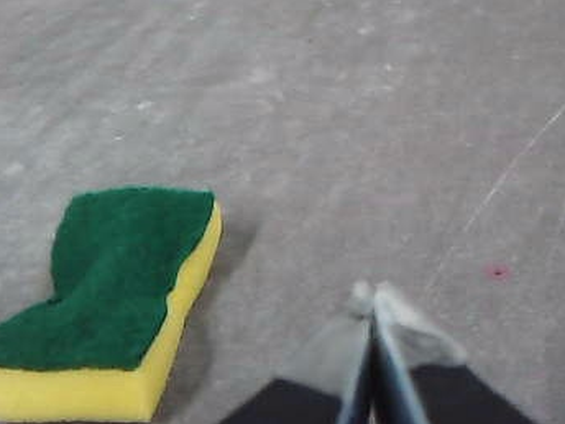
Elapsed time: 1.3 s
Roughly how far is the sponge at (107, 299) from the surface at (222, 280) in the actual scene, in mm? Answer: 62 mm
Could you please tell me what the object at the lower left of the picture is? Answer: It is a sponge with a scouring pad on top.
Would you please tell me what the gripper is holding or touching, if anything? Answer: Nothing, as far as can be seen.
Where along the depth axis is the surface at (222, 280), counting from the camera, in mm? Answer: 336 mm
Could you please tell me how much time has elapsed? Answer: 1.3 s
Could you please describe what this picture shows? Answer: A green and yellow sponge lies on a worn grey surface, with the blurry tips of a gripper visible at the bottom of the view.
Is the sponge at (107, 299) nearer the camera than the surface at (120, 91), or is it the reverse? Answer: the sponge at (107, 299)
